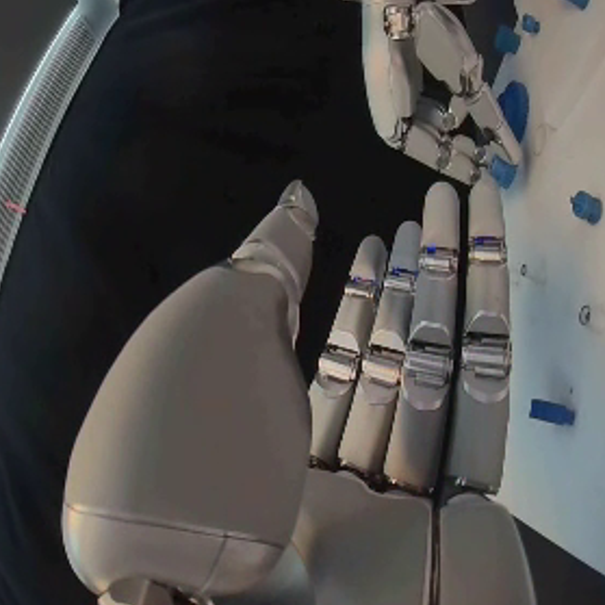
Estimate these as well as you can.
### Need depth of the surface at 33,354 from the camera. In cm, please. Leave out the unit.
77.8

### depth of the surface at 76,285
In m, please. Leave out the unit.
0.790

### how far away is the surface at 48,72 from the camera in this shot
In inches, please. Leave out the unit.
36.7

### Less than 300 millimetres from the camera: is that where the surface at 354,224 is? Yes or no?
No.

